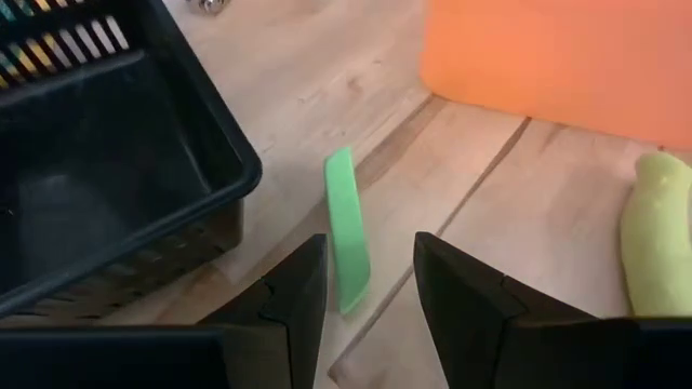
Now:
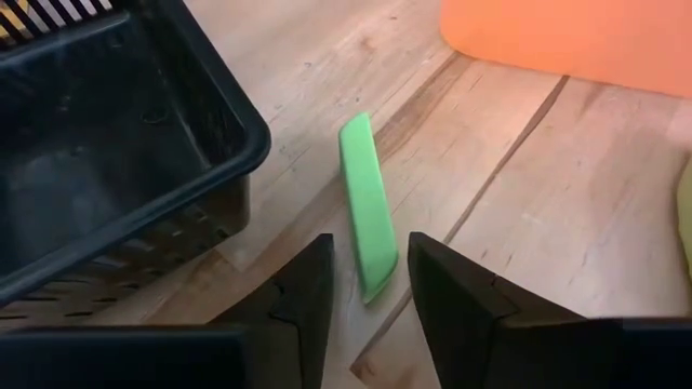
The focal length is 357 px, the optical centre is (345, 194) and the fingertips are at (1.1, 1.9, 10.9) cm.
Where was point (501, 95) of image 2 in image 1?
[472, 132]
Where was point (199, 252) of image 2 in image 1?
[199, 264]
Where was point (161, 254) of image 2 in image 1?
[166, 264]
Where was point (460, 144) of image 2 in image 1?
[433, 175]
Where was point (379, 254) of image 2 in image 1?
[355, 271]
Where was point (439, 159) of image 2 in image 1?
[414, 189]
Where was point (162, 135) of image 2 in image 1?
[169, 162]
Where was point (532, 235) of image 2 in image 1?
[495, 257]
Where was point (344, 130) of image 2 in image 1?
[328, 161]
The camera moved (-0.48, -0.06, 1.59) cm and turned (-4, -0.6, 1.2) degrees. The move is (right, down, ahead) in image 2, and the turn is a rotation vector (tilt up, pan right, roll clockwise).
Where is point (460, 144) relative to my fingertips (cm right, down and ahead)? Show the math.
Same point in image 1: (433, 175)
Lens distortion: small
Corrected for the turn = (433, 175) rotated by (4, 0.6, -1.2) degrees = (437, 148)
Parallax in x = 437 - 460 = -23 px
Pixels from centre = 437 - 345 = 92 px
Depth = (focal length · move right - pixels from centre · move ahead) / parallax = (357 · (-0.48) - 92 · 1.59) / (-23) = (-171.36 - 146.28) / (-23) = -317.64 / (-23) = 13.8 cm
Right of the camera = (x - centre x) · depth / focal length = (460 - 345) · 13.8 / 357 = 4.4 cm
Down from the camera = (y - centre y) · depth / focal length = (144 - 194) · 13.8 / 357 = -1.9 cm
From the fingertips = (right, down, depth) - fingertips = (4.4, -1.9, 13.8) - (1.1, 1.9, 10.9) = (3.3, -3.8, 2.9) cm
Between the fingers? no
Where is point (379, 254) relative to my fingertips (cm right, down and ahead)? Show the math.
Same point in image 1: (355, 271)
Lens distortion: small
Corrected for the turn = (355, 271) rotated by (4, 0.6, -1.2) degrees = (360, 245)
Parallax in x = 360 - 379 = -19 px
Pixels from centre = 360 - 345 = 15 px
Depth = (focal length · move right - pixels from centre · move ahead) / parallax = (357 · (-0.48) - 15 · 1.59) / (-19) = (-171.36 - 23.85) / (-19) = -195.21 / (-19) = 10.3 cm
Right of the camera = (x - centre x) · depth / focal length = (379 - 345) · 10.3 / 357 = 1.0 cm
Down from the camera = (y - centre y) · depth / focal length = (254 - 194) · 10.3 / 357 = 1.7 cm
From the fingertips = (right, down, depth) - fingertips = (1.0, 1.7, 10.3) - (1.1, 1.9, 10.9) = (-0.1, -0.2, -0.6) cm
Between the fingers? yes
